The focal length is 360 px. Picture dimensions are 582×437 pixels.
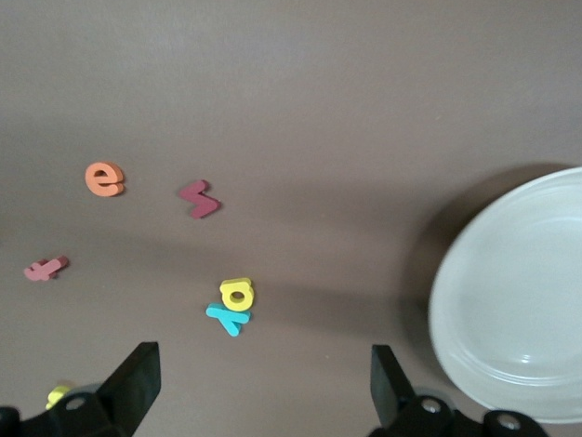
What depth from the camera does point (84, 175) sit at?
0.907ft

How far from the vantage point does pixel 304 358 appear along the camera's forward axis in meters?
0.304

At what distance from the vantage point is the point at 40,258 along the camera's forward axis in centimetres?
29.7

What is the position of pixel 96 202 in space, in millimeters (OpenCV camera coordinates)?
(-153, -13, 281)

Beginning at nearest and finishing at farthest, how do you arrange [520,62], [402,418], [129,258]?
[402,418]
[520,62]
[129,258]

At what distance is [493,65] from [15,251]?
39.1cm

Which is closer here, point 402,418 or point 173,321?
point 402,418

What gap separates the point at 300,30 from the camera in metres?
0.241

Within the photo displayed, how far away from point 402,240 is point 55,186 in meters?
0.272

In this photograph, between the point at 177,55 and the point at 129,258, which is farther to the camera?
the point at 129,258

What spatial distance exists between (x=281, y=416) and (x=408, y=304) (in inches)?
6.11

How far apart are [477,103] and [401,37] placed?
0.069 metres

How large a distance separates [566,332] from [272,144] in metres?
0.270

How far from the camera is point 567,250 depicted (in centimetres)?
26.0

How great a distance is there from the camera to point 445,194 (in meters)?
0.261

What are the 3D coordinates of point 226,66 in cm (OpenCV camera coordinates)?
(-4.5, -10.5, 25.0)

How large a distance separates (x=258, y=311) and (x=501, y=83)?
24.4cm

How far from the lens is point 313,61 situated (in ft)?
0.804

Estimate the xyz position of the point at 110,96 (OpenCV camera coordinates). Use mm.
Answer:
(-131, -89, 260)

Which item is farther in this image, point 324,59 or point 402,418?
point 324,59

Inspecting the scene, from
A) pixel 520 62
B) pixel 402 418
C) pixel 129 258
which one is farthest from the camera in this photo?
pixel 129 258

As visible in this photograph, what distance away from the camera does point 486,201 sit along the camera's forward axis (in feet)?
0.852

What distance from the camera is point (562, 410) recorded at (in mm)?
279
